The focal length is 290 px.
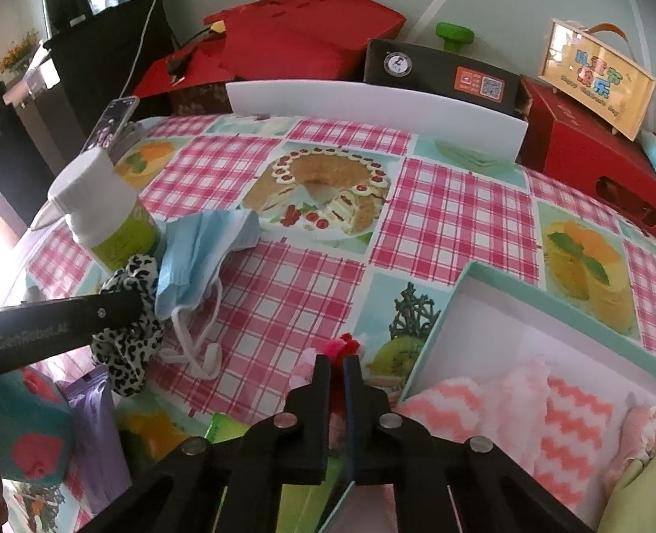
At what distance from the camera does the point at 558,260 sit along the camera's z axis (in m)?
0.18

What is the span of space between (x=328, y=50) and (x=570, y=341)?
14.55 inches

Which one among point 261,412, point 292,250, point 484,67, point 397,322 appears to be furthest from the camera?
point 484,67

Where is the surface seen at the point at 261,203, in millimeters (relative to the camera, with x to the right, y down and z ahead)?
(-53, -51, 229)

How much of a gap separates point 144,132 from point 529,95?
0.53 m

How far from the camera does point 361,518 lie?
9.7cm

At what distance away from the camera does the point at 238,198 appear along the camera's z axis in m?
0.24

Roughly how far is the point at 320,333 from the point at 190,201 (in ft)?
0.58

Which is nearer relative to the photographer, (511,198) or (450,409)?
(450,409)

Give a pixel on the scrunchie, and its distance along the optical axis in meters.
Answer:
(130, 336), 0.139 meters

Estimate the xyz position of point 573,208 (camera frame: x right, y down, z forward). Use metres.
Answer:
(0.236, -0.061, 0.205)

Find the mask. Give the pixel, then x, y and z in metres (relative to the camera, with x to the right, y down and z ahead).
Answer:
[199, 251], at (-0.079, -0.010, 0.168)

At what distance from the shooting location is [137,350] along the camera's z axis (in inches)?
5.48

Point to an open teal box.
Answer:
(442, 327)

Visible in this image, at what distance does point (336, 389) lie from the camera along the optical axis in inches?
4.46

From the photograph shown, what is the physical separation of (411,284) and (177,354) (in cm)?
15.2

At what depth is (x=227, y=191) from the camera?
244mm

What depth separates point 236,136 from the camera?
0.29 meters

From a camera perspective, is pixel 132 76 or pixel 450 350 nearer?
pixel 450 350

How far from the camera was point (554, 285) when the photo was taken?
16.5 cm

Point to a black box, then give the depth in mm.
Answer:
(442, 74), 258 mm
